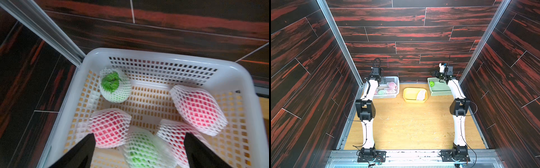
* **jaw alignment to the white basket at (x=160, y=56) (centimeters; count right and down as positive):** (5, -5)
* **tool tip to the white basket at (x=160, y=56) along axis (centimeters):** 14
